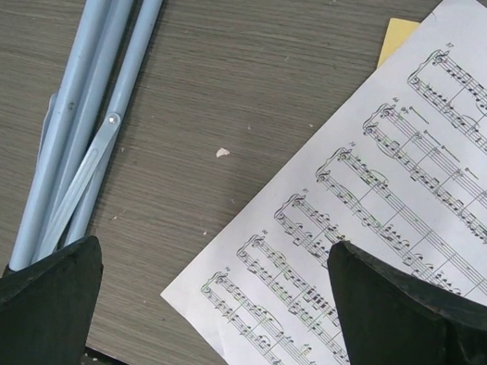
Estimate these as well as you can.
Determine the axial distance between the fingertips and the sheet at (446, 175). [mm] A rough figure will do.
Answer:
99 mm in the pointing direction.
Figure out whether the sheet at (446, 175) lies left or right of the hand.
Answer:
Right, no doubt.
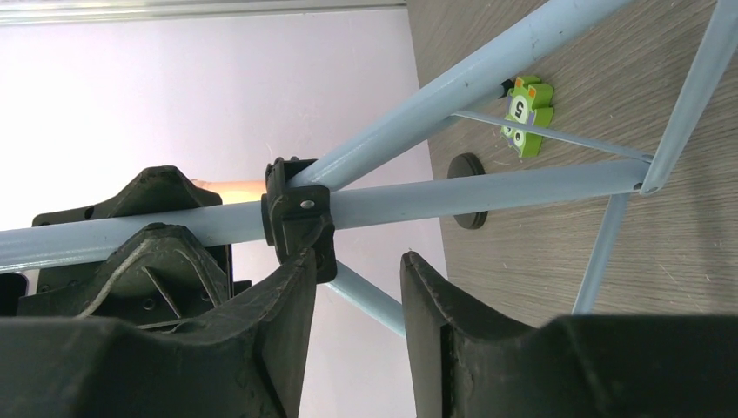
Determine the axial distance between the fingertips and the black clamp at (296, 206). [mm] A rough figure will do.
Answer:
23 mm in the pointing direction.
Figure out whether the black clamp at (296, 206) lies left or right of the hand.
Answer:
Left, no doubt.
